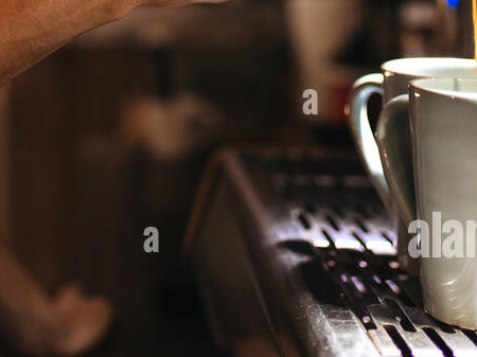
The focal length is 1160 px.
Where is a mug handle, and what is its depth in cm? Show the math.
Position in the image: (367, 131)
Edges: (358, 79), (388, 210)
Span in pixels = √((388 - 358)² + (210 - 79)²) = 134 px
Real span ≈ 7.6 cm
Depth = focal length × real span / span in pixels = 1160 × 7.6 / 134 = 65.8 cm
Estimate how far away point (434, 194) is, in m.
0.563
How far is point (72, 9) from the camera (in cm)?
57.8
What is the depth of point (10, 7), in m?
0.567
